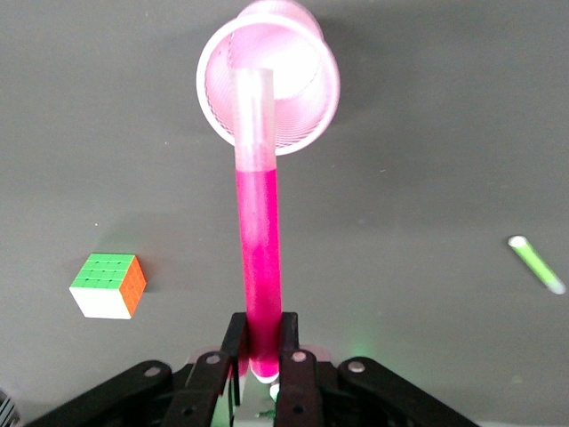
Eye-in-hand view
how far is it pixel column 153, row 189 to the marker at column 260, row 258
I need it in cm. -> That's roughly 29.2 cm.
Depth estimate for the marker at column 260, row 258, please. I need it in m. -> Depth: 0.133 m.
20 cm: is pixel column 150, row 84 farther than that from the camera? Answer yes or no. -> yes
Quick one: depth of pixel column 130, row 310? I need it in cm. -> It's 44.3 cm away.
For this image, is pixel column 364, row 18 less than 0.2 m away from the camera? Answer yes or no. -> no
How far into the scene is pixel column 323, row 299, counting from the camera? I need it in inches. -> 19.7 in or so.
